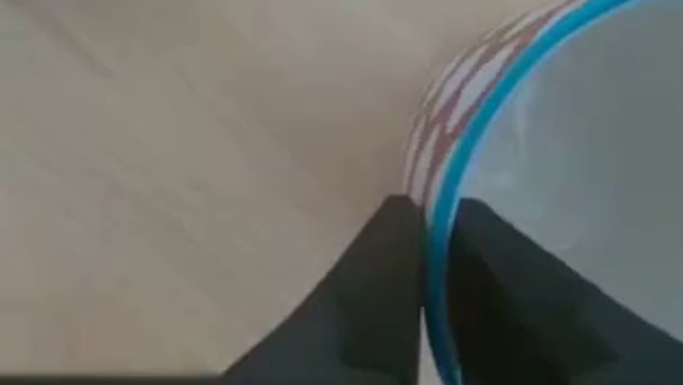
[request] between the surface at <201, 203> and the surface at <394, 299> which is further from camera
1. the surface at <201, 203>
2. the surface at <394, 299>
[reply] 1
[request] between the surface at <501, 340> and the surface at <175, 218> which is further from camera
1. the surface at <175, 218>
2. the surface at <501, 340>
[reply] 1
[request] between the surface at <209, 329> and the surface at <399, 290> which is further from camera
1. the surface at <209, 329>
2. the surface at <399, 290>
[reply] 1
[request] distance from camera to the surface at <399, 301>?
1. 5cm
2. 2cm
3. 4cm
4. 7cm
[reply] 4
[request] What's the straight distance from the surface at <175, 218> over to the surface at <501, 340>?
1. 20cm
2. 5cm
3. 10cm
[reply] 1
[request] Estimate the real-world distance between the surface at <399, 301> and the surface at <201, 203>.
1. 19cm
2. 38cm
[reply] 1
